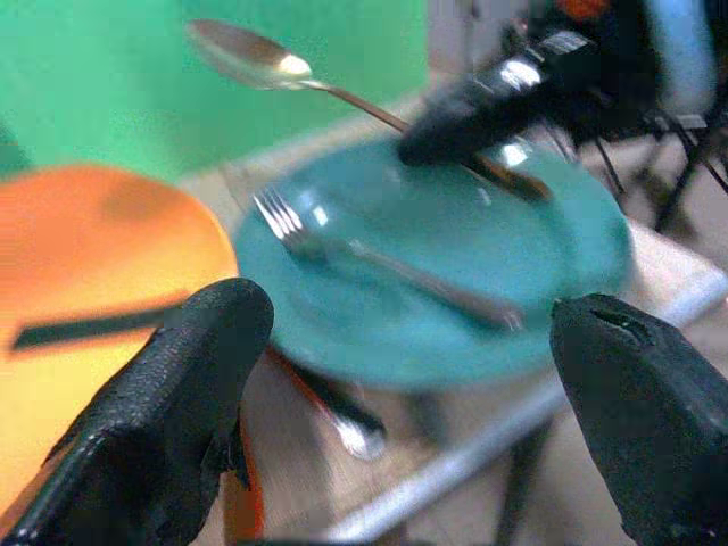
The spot at (250, 42) and the spoon at (246, 52): distance (centimetres)?
~0.7 cm
The spot at (308, 487) and the teal plate at (568, 246): distance (centimetres)?
~18.5 cm
The fork at (377, 259) and the spot at (38, 109): distance (centimetres)?
~27.7 cm
The spot at (501, 407) and the spot at (588, 309): distance (centimetres)?
~14.0 cm
The spot at (651, 405) and the spot at (363, 254): distance (centimetres)?
~22.8 cm
Need depth of the fork at (377, 259) from the camera. Use centimetres.
~28.4 cm
What's the depth to the spoon at (246, 52) (centimetres)?
~21.5 cm
